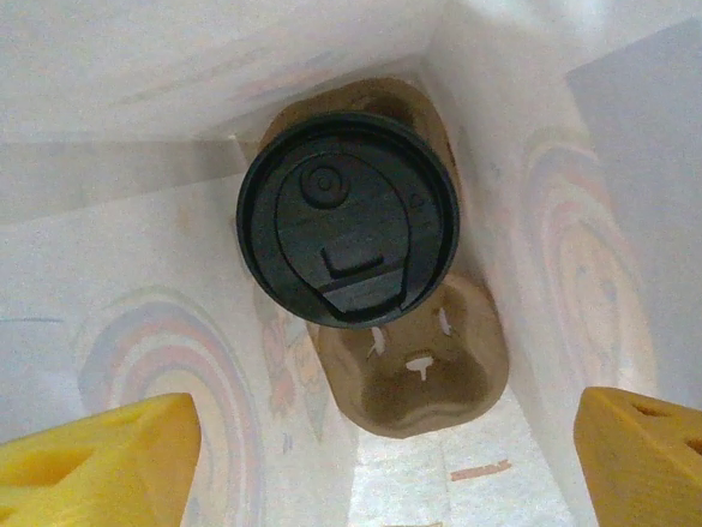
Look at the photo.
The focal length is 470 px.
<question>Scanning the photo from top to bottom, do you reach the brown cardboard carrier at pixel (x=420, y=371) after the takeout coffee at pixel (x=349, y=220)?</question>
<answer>yes</answer>
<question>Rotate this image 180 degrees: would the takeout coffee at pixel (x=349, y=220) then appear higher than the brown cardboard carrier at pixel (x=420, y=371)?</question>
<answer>no</answer>
